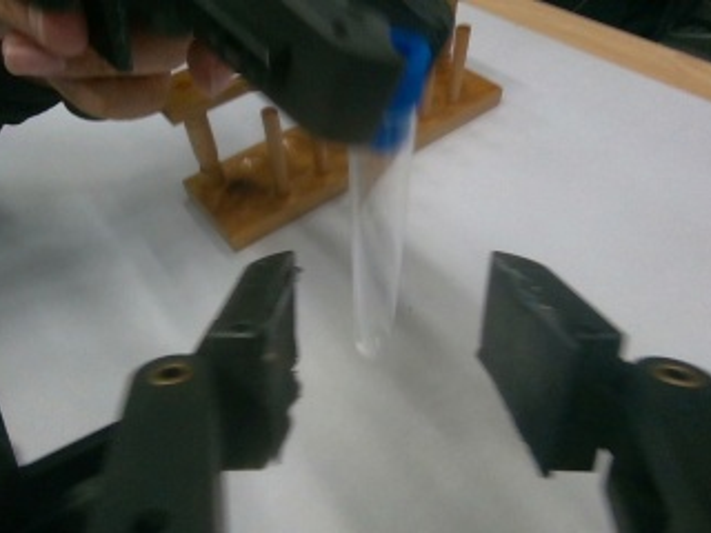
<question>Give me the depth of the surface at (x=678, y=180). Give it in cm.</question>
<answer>32.0</answer>
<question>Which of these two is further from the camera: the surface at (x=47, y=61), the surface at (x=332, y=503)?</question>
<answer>surface at (x=332, y=503)</answer>
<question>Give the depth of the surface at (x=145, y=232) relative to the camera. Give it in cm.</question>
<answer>30.8</answer>
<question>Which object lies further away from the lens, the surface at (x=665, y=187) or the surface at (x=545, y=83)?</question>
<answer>surface at (x=545, y=83)</answer>
